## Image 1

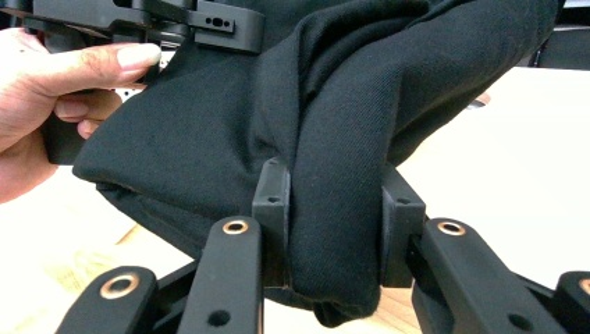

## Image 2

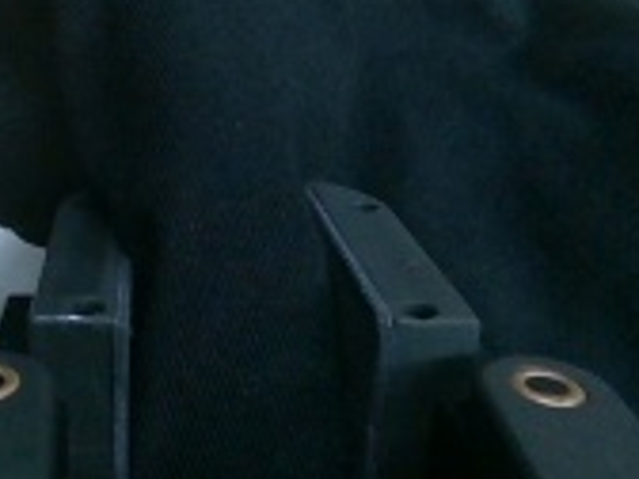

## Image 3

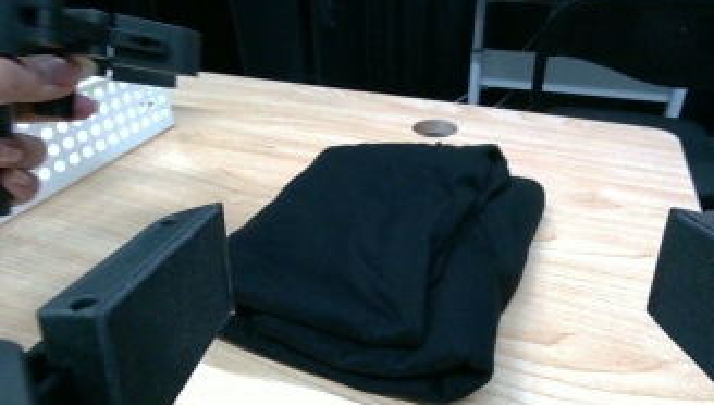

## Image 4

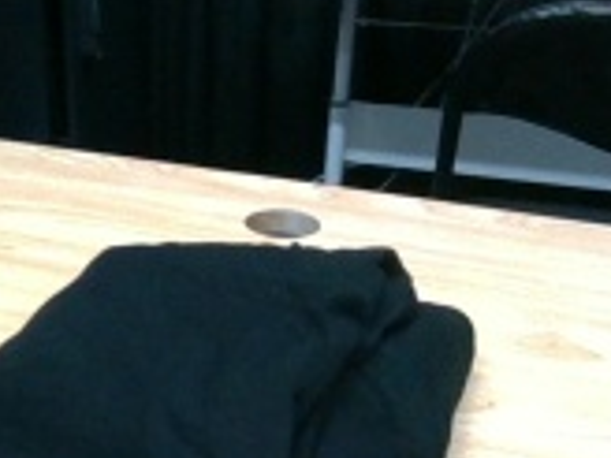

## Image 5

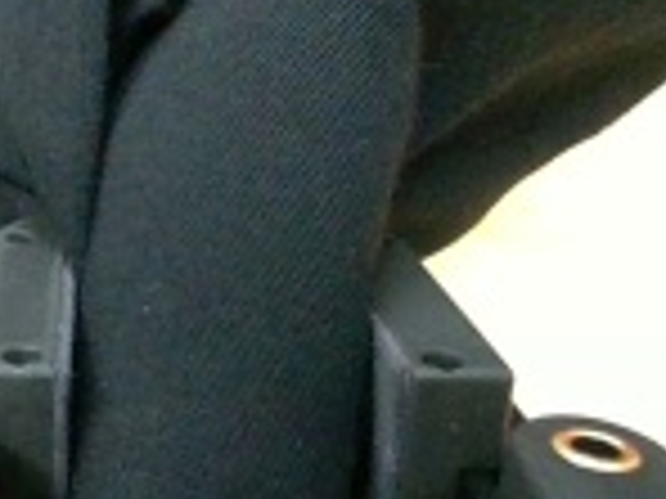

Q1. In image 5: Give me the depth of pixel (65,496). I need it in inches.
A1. About 3.0 inches from the camera.

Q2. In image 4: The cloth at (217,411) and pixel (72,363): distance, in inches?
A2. That's roughly 2.4 inches.

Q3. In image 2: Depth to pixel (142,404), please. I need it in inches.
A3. The depth is 3.1 inches.

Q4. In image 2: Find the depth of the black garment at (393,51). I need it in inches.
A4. 5.5 inches or so.

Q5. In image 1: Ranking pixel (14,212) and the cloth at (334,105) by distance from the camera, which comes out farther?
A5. Pixel (14,212).

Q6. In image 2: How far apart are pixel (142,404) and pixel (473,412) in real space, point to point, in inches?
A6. 1.2 inches

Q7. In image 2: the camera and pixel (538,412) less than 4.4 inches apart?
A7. yes

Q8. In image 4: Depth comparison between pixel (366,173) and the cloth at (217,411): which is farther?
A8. My answer is pixel (366,173).

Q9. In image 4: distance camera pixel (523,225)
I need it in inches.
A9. Close to 22.2 inches.

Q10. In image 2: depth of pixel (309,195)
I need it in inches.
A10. The camera is 3.9 inches from pixel (309,195).

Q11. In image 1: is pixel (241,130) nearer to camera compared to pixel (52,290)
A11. yes

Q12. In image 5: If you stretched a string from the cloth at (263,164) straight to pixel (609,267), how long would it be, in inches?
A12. About 10.4 inches, straight-line.

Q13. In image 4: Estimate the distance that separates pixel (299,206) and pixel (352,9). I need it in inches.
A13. The distance is about 55.2 inches.

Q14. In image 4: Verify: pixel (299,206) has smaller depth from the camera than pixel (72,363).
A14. no

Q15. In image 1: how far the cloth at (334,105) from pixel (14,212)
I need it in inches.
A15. Somewhere around 20.3 inches.

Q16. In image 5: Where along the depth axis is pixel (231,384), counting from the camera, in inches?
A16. 3.2 inches.

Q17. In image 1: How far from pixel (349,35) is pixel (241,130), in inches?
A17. 2.2 inches or so.

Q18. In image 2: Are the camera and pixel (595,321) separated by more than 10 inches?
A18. no

